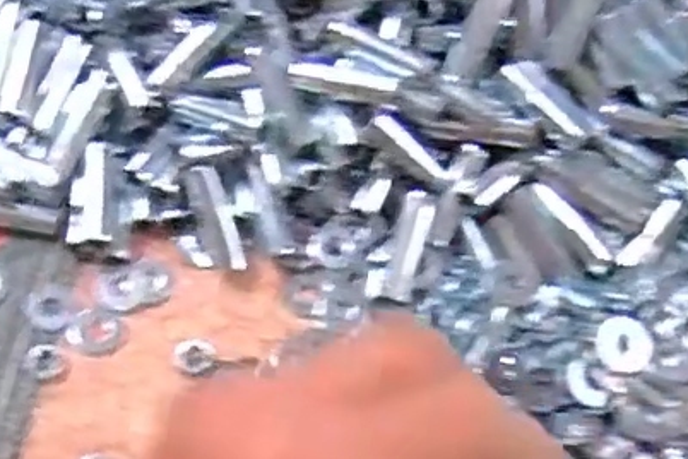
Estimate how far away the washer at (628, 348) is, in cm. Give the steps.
Endpoints: (594, 344), (654, 344)
Physical size: about 2.1 cm
Size in the image = 654 - 594 = 60 px
Focal length: about 970 px
Depth = focal length * physical size / size in the image = 970 * 2.1 / 60 = 34.0 cm
